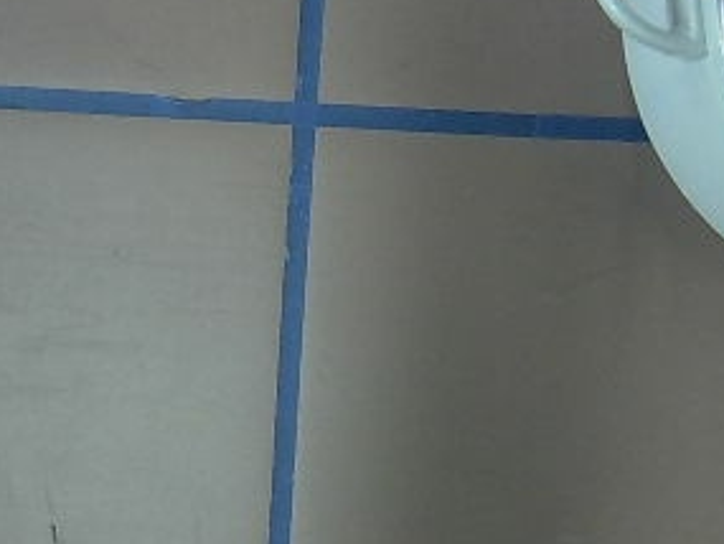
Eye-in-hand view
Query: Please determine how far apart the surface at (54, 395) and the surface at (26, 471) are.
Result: About 3.8 cm.
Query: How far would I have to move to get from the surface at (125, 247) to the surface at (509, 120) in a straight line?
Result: About 17.4 cm.
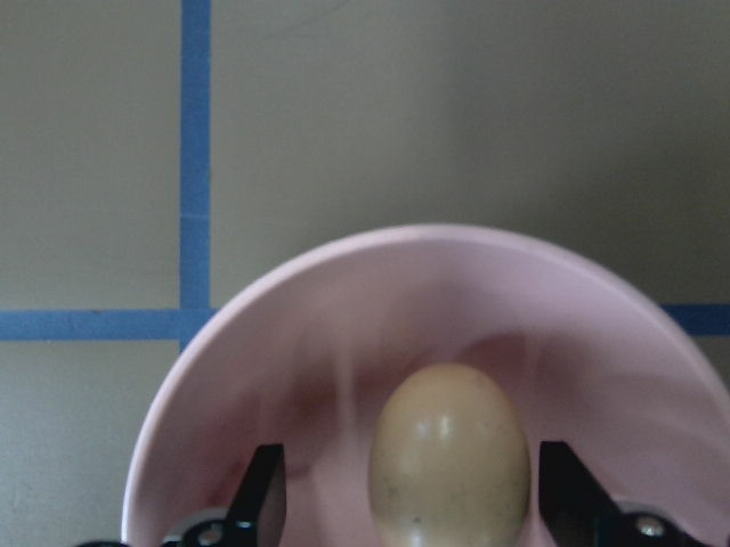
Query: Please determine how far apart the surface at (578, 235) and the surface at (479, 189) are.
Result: About 3.5 cm.
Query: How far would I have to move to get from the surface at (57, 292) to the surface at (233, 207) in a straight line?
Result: About 6.6 cm.
